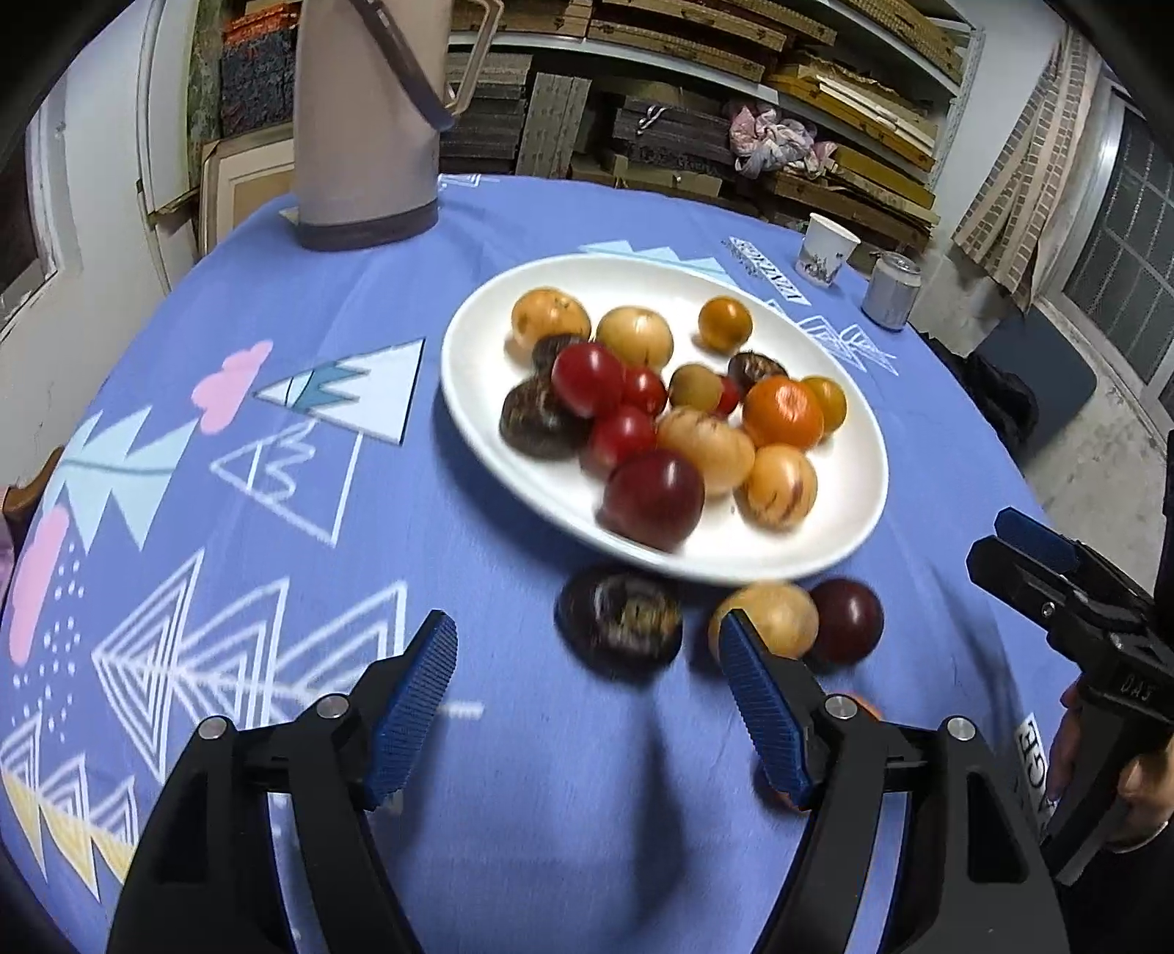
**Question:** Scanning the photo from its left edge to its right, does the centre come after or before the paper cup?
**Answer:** before

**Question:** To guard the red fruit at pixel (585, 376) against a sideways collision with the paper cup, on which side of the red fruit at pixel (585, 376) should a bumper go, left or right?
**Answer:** right

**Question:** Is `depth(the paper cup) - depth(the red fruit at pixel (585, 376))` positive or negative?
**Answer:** positive

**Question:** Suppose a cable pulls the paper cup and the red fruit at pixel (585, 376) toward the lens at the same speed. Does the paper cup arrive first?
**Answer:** no

